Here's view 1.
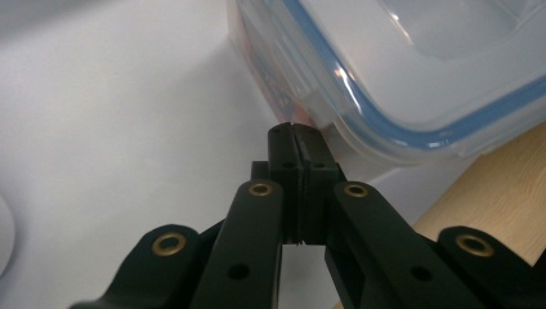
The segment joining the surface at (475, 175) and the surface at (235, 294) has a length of 16.5 cm.
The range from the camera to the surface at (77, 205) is 11.5 cm.
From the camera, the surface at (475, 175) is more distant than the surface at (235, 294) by 11.0 cm.
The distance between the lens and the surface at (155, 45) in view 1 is 14.9 cm.
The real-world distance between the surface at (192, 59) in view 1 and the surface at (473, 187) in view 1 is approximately 17.0 cm.
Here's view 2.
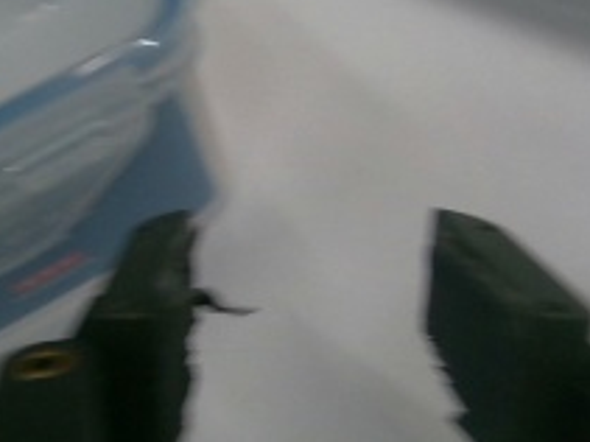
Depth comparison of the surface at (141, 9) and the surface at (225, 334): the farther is the surface at (225, 334).
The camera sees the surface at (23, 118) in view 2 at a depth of 11.0 cm.
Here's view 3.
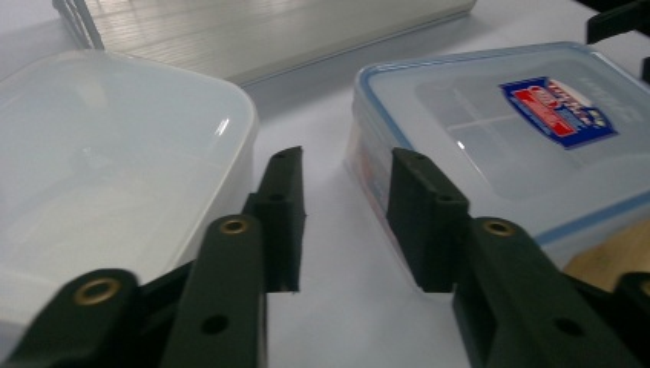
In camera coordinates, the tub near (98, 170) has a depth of 12.7 cm.
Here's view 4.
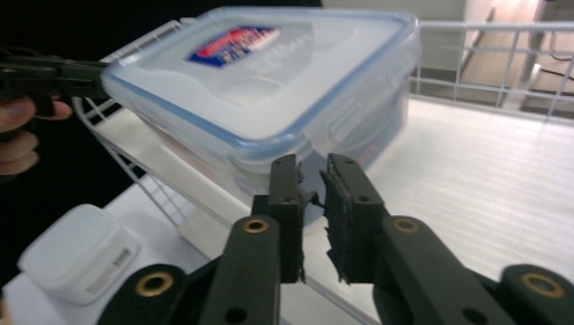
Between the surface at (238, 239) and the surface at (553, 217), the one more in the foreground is the surface at (238, 239).
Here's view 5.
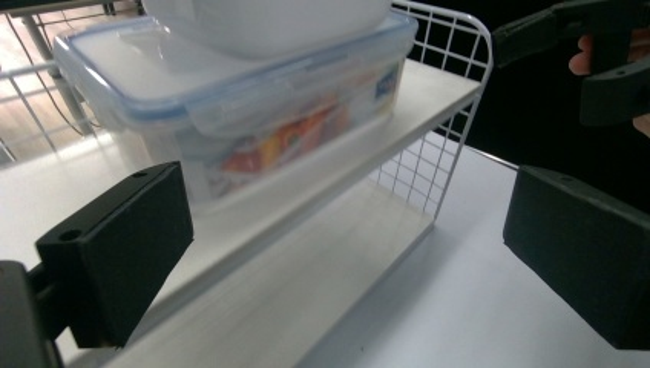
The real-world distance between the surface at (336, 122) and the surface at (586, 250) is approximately 15.9 cm.
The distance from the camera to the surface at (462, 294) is 37.0 cm.
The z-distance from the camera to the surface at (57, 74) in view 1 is 13.6 cm.
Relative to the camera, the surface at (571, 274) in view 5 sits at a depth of 7.4 cm.
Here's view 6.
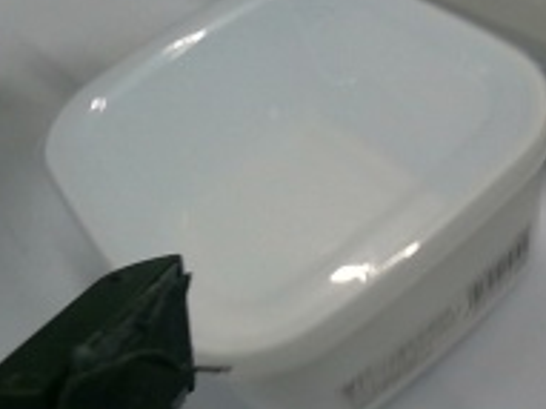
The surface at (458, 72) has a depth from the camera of 15.7 cm.
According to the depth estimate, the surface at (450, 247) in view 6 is 13.2 cm from the camera.
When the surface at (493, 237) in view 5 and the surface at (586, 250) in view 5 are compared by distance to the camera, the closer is the surface at (586, 250) in view 5.
